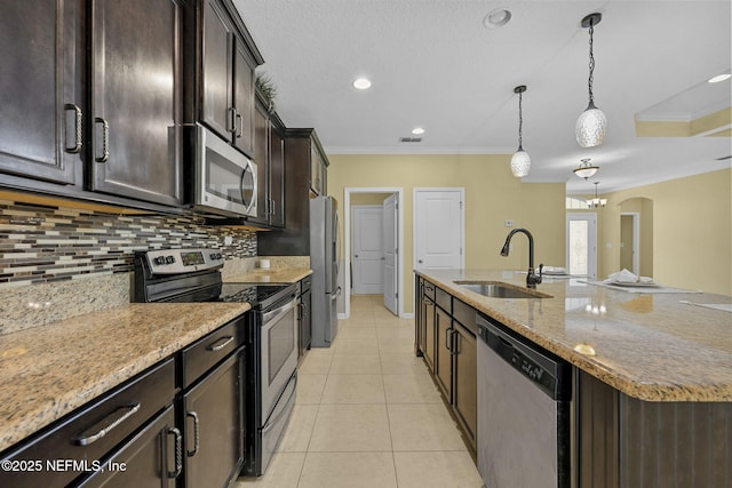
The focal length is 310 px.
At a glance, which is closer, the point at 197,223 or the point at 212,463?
the point at 212,463

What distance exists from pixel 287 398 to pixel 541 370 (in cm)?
154

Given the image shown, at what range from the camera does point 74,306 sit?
47.2 inches

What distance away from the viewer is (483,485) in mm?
1486

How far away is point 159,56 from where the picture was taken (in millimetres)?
1246

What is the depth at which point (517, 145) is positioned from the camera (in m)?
4.73

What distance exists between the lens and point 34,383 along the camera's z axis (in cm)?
63

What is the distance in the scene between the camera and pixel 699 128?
389cm

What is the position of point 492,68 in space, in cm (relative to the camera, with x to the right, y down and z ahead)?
(106, -147, 259)

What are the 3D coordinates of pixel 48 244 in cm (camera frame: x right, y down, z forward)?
(-116, 0, 113)

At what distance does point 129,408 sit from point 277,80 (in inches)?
111

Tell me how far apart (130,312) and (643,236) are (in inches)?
462

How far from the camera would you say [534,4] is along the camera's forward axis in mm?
1895

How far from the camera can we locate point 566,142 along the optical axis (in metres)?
4.65

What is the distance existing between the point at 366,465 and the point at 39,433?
148cm

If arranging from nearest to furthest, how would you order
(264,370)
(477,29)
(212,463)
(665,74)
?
(212,463)
(264,370)
(477,29)
(665,74)

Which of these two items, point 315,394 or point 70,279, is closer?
point 70,279

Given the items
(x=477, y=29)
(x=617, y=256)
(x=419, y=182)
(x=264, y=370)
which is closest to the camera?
(x=264, y=370)

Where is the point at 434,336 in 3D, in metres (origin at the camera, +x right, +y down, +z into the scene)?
(0.53, 0.72, 2.40)

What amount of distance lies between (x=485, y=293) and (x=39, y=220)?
8.06 ft

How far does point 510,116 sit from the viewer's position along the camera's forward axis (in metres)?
3.61

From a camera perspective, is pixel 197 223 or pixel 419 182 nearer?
pixel 197 223

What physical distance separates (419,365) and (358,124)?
9.41ft
